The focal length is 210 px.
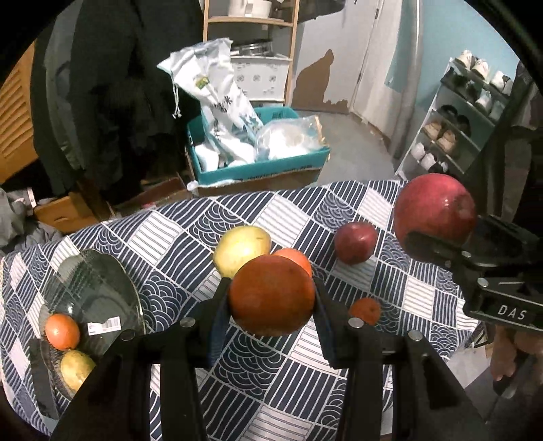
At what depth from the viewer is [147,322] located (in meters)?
0.223

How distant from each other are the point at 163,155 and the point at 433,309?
0.776m

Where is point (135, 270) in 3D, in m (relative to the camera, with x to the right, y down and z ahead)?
(-0.199, 0.062, 0.259)

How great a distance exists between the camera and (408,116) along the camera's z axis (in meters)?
1.052

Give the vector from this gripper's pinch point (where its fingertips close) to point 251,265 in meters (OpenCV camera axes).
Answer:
(-0.009, -0.016, -0.026)

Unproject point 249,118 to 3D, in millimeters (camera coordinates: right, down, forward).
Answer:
(-59, -320, 544)

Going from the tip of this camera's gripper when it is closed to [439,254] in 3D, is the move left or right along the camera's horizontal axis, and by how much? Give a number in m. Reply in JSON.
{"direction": "right", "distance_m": 0.103}

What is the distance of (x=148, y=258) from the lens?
0.269 m

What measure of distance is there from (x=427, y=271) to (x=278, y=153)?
446mm

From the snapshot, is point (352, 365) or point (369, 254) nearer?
point (352, 365)

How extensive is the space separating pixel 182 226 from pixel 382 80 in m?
1.818

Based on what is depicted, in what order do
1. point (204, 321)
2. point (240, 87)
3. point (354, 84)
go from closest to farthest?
point (204, 321) < point (240, 87) < point (354, 84)

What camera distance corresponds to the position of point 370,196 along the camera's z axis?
402 millimetres

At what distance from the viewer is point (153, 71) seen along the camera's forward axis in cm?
31.8

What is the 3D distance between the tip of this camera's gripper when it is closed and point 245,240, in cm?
12.4

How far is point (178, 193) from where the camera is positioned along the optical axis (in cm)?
64.9

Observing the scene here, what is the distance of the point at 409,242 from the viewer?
0.393 ft

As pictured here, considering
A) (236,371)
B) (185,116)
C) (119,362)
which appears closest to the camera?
(119,362)

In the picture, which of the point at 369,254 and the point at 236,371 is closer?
the point at 236,371

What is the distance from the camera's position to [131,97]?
1.160 ft

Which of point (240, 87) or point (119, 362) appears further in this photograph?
point (240, 87)

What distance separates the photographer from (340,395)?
0.631 ft

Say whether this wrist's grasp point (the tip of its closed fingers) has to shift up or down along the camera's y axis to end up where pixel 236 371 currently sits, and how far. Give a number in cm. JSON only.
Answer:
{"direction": "down", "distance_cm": 13.8}

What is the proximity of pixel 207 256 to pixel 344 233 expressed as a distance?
20.7cm

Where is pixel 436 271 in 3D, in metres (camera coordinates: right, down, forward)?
(0.348, 0.090, 0.326)

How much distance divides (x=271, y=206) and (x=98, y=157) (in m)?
0.431
